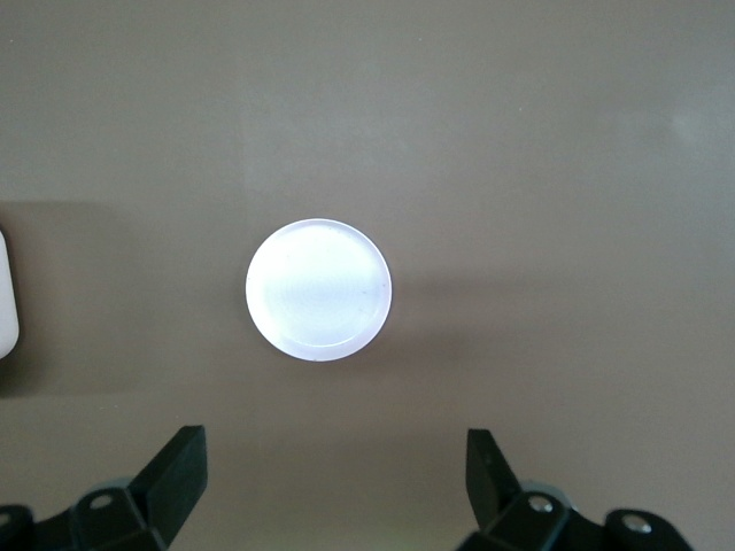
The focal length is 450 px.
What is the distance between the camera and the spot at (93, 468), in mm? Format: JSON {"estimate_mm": 618}
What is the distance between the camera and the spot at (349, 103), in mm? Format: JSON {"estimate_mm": 546}
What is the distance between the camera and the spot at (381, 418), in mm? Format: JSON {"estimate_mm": 613}
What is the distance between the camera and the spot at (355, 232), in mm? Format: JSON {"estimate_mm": 558}
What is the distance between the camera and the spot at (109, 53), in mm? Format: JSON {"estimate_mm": 530}
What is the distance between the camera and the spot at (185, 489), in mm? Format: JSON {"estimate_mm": 133}
